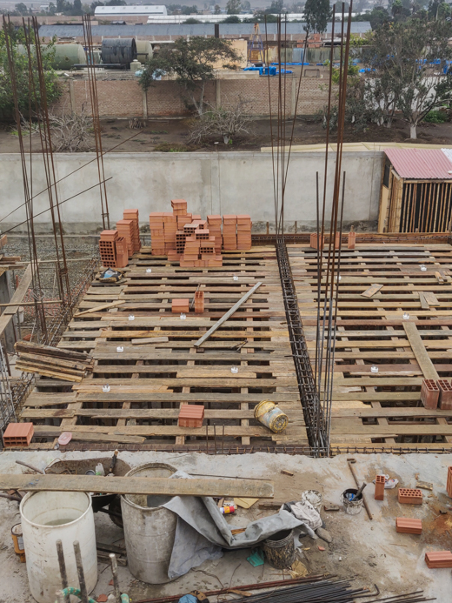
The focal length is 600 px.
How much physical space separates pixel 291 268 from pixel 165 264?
92.7 inches

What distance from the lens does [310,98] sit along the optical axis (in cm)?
2910

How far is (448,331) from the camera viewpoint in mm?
8989

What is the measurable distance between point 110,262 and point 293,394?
4.91 metres

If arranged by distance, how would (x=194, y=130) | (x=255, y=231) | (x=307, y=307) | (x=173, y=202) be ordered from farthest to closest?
(x=194, y=130) → (x=255, y=231) → (x=173, y=202) → (x=307, y=307)

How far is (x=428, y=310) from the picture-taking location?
9.55 meters

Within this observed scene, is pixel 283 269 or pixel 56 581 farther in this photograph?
pixel 283 269

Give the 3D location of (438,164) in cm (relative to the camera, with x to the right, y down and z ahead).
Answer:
(507, -326, 1426)

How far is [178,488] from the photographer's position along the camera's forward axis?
4476mm

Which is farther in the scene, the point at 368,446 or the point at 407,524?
the point at 368,446

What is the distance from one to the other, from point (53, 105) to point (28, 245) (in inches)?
502

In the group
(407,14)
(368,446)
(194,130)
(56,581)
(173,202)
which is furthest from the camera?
(407,14)

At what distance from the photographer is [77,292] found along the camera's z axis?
33.3 ft

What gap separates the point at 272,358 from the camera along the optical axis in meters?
8.22

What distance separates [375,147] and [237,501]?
1540 cm

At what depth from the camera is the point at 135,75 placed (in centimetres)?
3139

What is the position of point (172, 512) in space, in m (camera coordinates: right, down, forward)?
(-0.39, 1.54, 4.44)

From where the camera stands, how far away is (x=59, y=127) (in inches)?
951

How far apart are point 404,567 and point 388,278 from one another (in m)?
6.68

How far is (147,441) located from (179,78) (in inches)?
918

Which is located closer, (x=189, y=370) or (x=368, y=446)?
(x=368, y=446)

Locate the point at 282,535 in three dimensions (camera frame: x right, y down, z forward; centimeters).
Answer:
(46, 188, 486)

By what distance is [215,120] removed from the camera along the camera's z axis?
25.3 m
